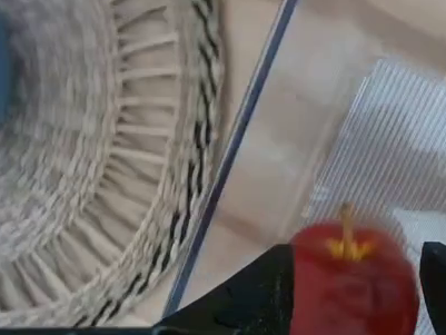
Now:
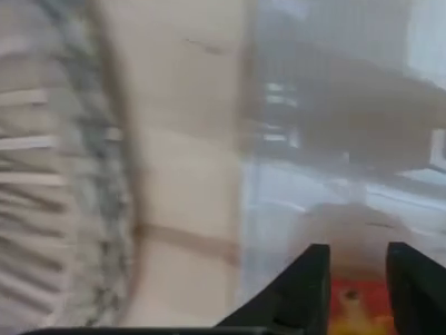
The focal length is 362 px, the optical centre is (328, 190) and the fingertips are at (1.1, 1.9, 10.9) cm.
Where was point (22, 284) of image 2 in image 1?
[99, 237]
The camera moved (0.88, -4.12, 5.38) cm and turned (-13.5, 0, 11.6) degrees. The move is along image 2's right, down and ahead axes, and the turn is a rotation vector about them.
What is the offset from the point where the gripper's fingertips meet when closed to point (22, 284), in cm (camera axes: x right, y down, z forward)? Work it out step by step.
Same point in image 1: (99, 237)
Lens distortion: small
With the camera's turn undone = (99, 237) rotated by (13.5, 0, -11.6) degrees = (108, 196)
Disparity in y = 196 − 284 = -88 px
Pixels from centre = 196 − 190 = 6 px
Depth = (focal length × move down − pixels from centre × move ahead) ÷ disparity = (362 × (-4.12) − 6 × 5.38) ÷ (-88) = (-1491.44 − 32.28) ÷ (-88) = -1523.72 ÷ (-88) = 17.3 cm
Right of the camera ≈ -14.8 cm
Down from the camera ≈ 4.5 cm
From the fingertips = (right, down, depth) − fingertips = (-14.8, 4.5, 17.3) − (1.1, 1.9, 10.9) = (-15.9, 2.6, 6.4) cm
Between the fingers? no
